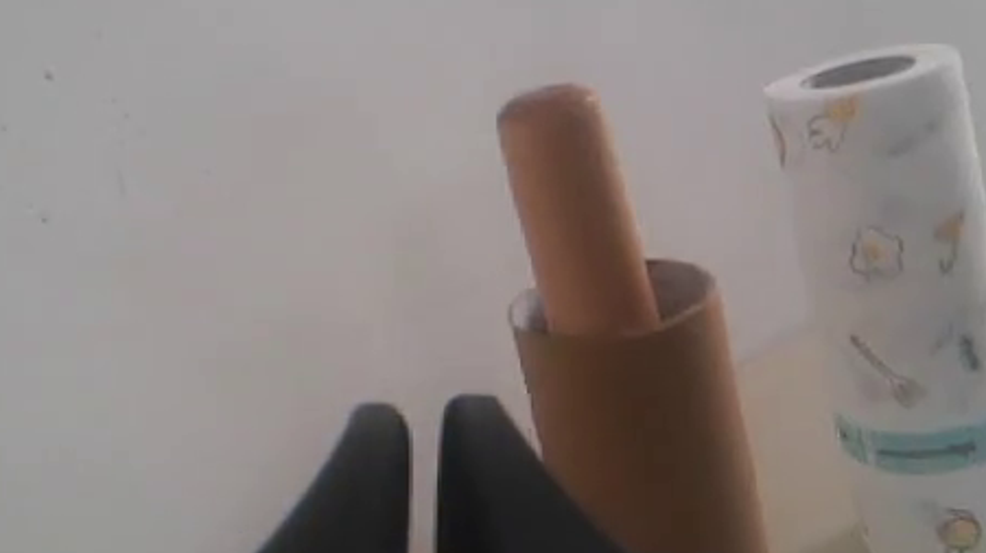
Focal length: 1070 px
Would panning the wrist camera slightly left bring the printed paper towel roll nearer the image centre? Format: JSON

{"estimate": "no"}

If this photo were mirrored by mistake, on which side of the long brown hollow cardboard tube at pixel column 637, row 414 would the printed paper towel roll appear, right or left? Format: JSON

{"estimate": "left"}

With +z pointing forward from the camera, does the printed paper towel roll have the greater z coordinate compared with the long brown hollow cardboard tube? Format: JSON

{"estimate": "yes"}

Suppose the long brown hollow cardboard tube and the printed paper towel roll traded spots. Would the long brown hollow cardboard tube then be farther from the camera than the printed paper towel roll? Format: JSON

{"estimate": "yes"}

